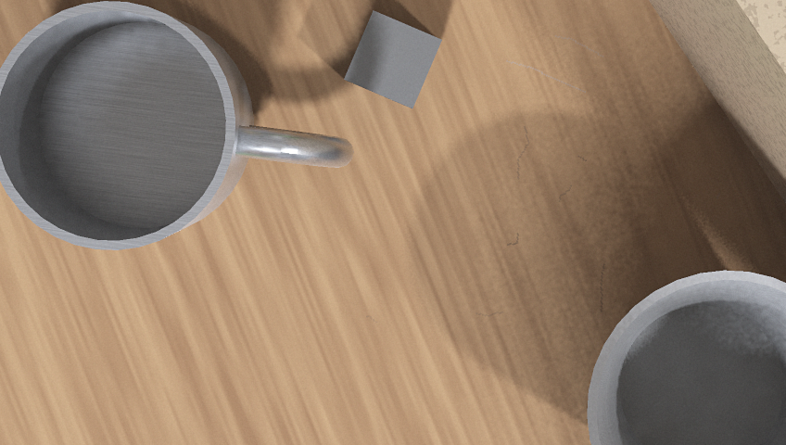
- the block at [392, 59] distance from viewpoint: 100.7 centimetres
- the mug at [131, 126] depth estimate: 103.0 centimetres
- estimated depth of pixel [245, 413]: 103.8 centimetres
